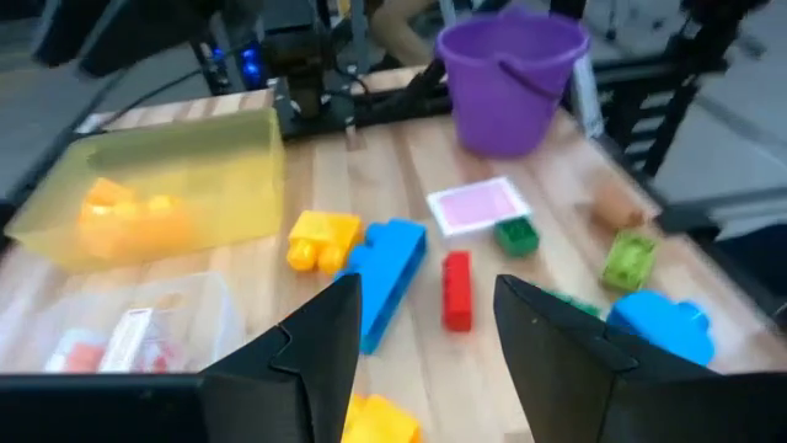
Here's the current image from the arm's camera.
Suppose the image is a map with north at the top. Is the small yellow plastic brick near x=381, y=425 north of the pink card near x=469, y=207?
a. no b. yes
a
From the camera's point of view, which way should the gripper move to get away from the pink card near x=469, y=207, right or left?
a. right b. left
b
